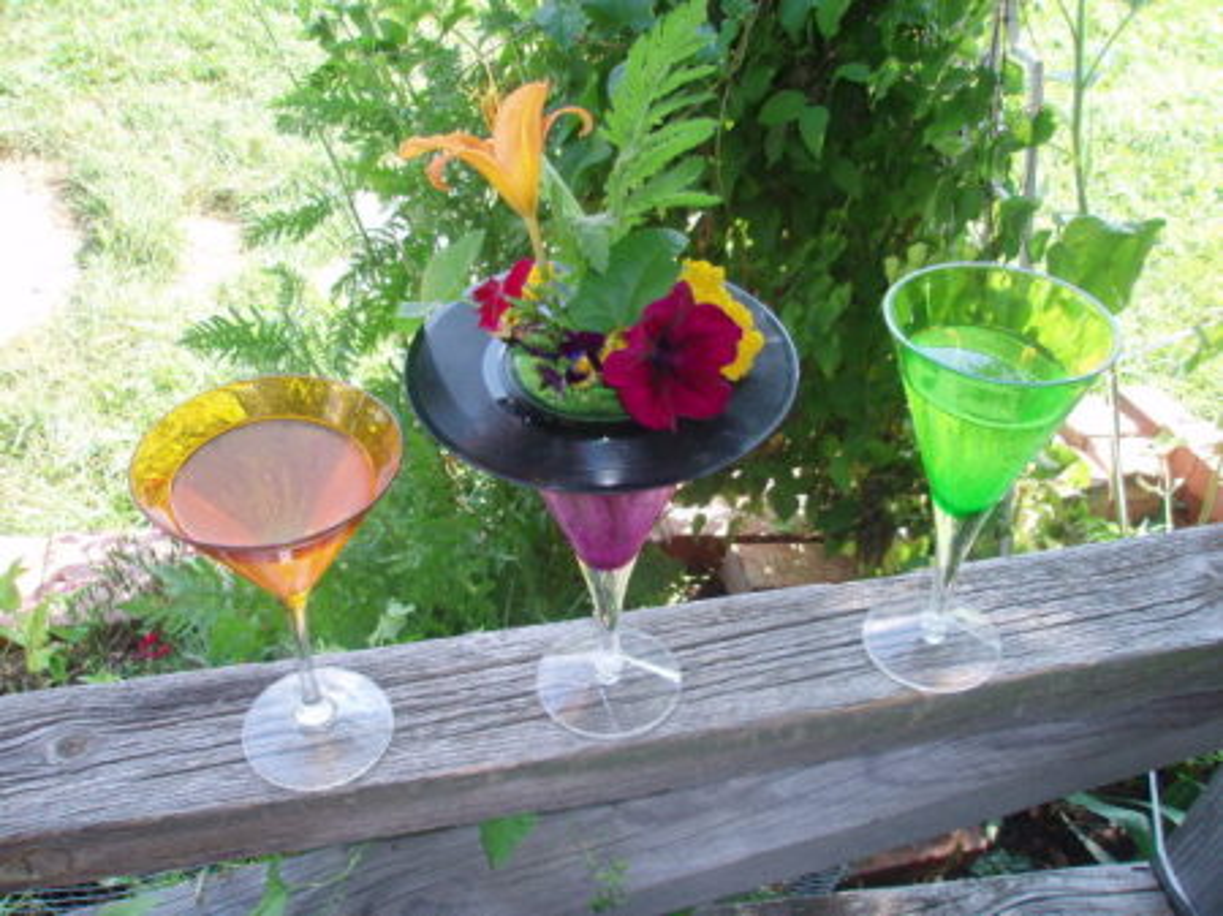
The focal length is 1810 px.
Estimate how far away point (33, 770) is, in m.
0.836
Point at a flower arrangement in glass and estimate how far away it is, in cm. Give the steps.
Location: (604, 275)
Edge pixels: (495, 107), (697, 417)
Size in the image = sqrt((697 - 495)**2 + (417 - 107)**2) = 370 px
True size ~ 15.3 cm
Depth = focal length * true size / size in the image = 1810 * 15.3 / 370 = 74.8 cm
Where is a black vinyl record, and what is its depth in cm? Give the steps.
Location: (582, 447)
Edge pixels: (411, 403), (778, 425)
Size in the image = sqrt((778 - 411)**2 + (425 - 403)**2) = 368 px
True size ~ 15.7 cm
Depth = focal length * true size / size in the image = 1810 * 15.7 / 368 = 77.2 cm
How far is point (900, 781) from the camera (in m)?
1.092
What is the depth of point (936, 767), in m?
1.101
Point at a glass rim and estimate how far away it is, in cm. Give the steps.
Location: (275, 544)
Edge pixels: (129, 479), (400, 449)
Size in the image = sqrt((400 - 129)**2 + (479 - 449)**2) = 273 px
True size ~ 11.9 cm
Depth = focal length * true size / size in the image = 1810 * 11.9 / 273 = 78.9 cm
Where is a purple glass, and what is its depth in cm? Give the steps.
Location: (607, 650)
Edge pixels: (607, 493), (610, 737)
Size in the image = sqrt((610 - 607)**2 + (737 - 493)**2) = 244 px
True size ~ 12.0 cm
Depth = focal length * true size / size in the image = 1810 * 12.0 / 244 = 89.0 cm
